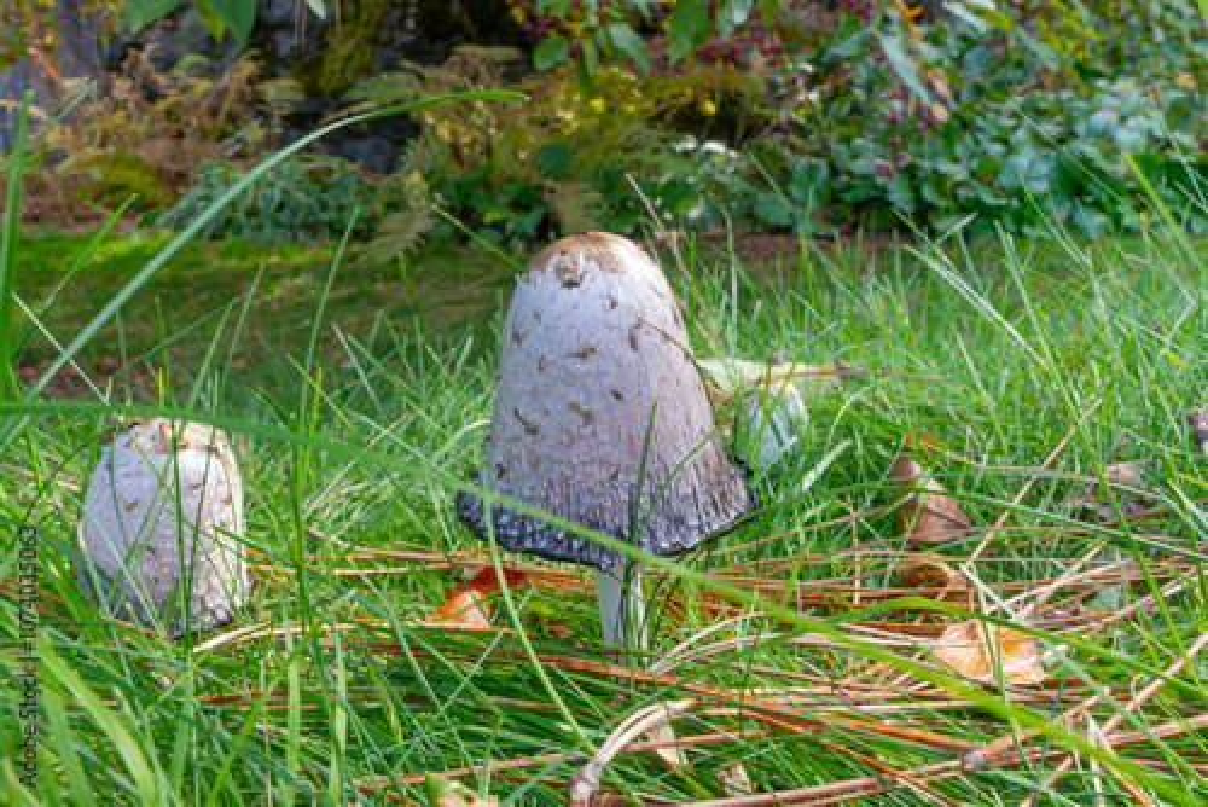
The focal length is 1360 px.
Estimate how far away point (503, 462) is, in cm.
41.9
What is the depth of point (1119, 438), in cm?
54.6
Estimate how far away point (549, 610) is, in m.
0.492
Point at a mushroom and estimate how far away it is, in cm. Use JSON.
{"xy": [602, 421], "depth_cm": 40.4}
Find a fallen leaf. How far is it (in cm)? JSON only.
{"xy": [979, 651], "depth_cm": 45.6}
